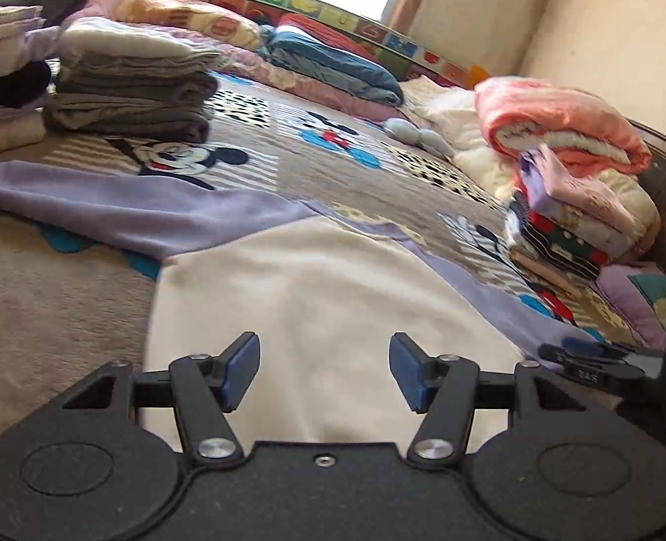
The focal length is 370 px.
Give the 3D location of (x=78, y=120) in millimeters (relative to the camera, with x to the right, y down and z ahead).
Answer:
(-333, -193, 365)

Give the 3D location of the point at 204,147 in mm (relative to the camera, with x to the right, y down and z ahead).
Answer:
(-186, -177, 489)

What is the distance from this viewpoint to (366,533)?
0.043 m

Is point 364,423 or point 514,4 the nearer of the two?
point 364,423

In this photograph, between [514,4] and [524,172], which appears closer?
[524,172]

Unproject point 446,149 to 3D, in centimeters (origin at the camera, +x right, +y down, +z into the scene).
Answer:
(38.9, -41.1, 116.9)

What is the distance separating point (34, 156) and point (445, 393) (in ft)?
1.502

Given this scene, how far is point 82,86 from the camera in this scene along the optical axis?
35.5cm

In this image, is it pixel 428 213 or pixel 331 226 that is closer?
pixel 331 226

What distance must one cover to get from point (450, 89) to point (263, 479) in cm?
178.6

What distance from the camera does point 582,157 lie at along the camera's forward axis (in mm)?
876

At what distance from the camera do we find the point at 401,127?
1.124m

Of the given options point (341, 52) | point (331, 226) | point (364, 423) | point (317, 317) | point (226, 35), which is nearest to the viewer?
point (364, 423)

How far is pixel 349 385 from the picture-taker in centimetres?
24.2

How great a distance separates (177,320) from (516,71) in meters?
2.244

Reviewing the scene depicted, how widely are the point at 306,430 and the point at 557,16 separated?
230.9cm

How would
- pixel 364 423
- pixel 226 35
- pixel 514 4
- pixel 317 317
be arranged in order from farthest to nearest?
1. pixel 514 4
2. pixel 226 35
3. pixel 317 317
4. pixel 364 423

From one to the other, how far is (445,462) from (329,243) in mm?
332

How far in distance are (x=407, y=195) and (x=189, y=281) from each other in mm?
488

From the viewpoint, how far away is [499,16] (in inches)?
59.36

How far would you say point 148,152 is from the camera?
41.1 cm

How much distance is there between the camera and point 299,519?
0.149 feet

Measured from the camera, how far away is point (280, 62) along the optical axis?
3.740 ft
